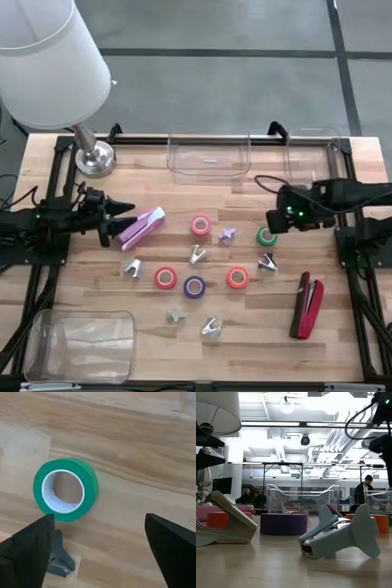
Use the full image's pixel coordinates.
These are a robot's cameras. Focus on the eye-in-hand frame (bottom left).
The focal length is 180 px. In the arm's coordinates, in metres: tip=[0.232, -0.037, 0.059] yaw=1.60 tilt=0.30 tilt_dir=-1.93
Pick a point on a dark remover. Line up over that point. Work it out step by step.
Dark remover: at (58, 561)
Going straight down, the gripper lands at: (116, 490)
Error right in the image ≈ -0.059 m
Error up in the image ≈ -0.082 m
Image right, in the arm's axes = (cos(yaw), sin(yaw)) = (cos(1.60), sin(1.60)) = (-0.029, 1.000)
Image up, in the arm's axes = (-sin(yaw), cos(yaw)) = (-1.000, -0.029)
Move = error right · image right + error up · image up = -0.059 · (-0.029, 1.000) + (-0.082) · (-1.000, -0.029) = (0.084, -0.057) m
New position = tip + move = (0.232, -0.037) + (0.084, -0.057) = (0.316, -0.094) m
Distance to move = √(0.084² + (-0.057)²) = 0.102 m
Lined up to begin with (within 0.02 m)? 0.102 ≥ 0.02, so no
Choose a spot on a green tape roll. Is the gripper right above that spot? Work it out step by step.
Green tape roll: at (66, 490)
Going straight down, the gripper lands at: (116, 490)
Error right in the image ≈ -0.054 m
Error up in the image ≈ -0.003 m
Image right, in the arm's axes = (cos(yaw), sin(yaw)) = (cos(1.60), sin(1.60)) = (-0.029, 1.000)
Image up, in the arm's axes = (-sin(yaw), cos(yaw)) = (-1.000, -0.029)
Move = error right · image right + error up · image up = -0.054 · (-0.029, 1.000) + (-0.003) · (-1.000, -0.029) = (0.005, -0.054) m
New position = tip + move = (0.232, -0.037) + (0.005, -0.054) = (0.237, -0.091) m
Distance to move = √(0.005² + (-0.054)²) = 0.054 m
Lined up (within 0.02 m)? 0.054 ≥ 0.02, so no
